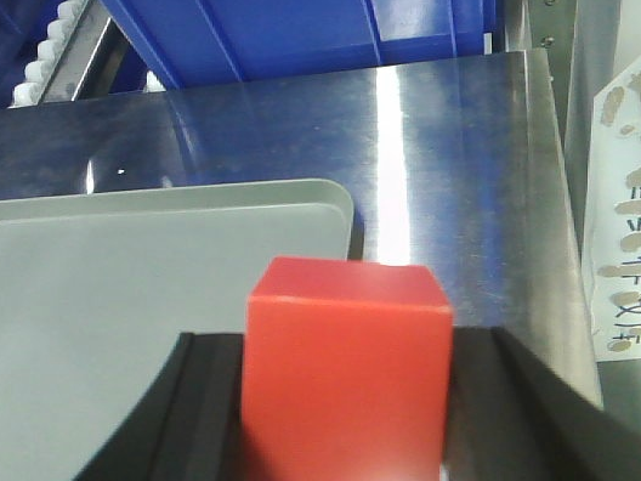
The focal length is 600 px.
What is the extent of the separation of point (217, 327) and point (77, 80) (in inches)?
15.34

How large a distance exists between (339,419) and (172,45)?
50.6cm

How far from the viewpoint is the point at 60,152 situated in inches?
22.00

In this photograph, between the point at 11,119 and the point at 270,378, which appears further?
the point at 11,119

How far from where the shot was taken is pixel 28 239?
0.475 metres

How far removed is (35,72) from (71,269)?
351mm

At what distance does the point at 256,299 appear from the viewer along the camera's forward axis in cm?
9.8

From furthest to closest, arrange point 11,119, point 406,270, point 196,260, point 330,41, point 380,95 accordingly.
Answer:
1. point 11,119
2. point 330,41
3. point 380,95
4. point 196,260
5. point 406,270

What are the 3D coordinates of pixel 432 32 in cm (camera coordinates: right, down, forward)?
(9.4, -17.5, 49.4)

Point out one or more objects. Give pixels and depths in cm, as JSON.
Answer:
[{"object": "red block", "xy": [349, 380], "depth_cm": 10.0}]

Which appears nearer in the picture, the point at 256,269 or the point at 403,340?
the point at 403,340

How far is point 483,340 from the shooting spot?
10.6cm

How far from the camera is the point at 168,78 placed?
0.575m

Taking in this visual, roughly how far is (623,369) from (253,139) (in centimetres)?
93.5

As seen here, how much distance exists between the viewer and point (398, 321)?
0.098 metres

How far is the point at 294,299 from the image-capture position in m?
0.098

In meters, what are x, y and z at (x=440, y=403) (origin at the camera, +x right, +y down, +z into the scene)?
(0.020, 0.027, 0.100)

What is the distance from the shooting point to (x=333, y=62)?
0.536m
